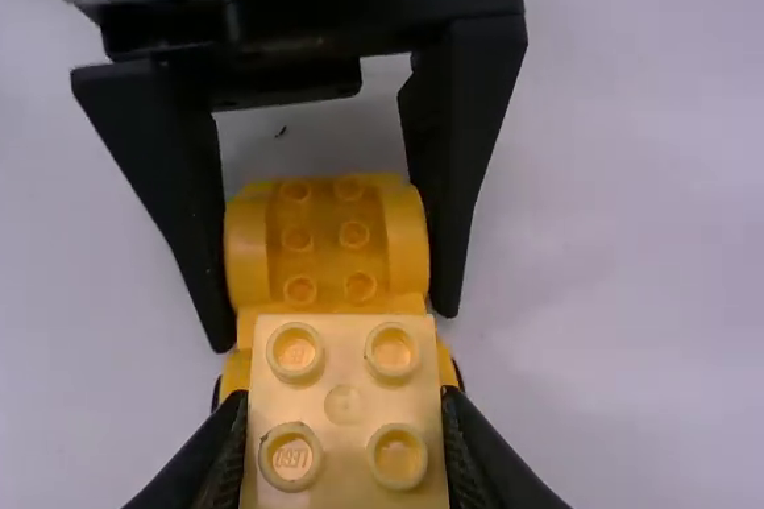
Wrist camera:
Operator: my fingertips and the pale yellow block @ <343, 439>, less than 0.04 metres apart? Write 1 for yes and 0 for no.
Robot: 1
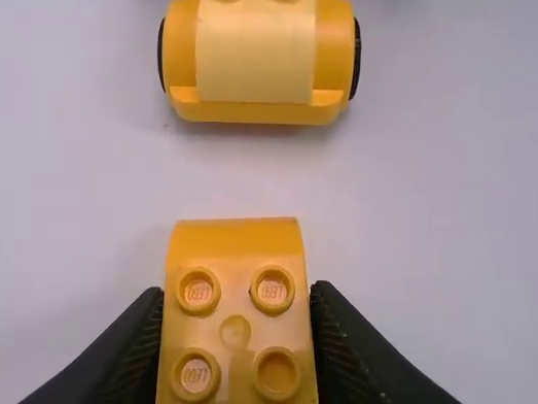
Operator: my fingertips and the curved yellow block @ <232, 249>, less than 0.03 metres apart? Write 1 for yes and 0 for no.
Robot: 1
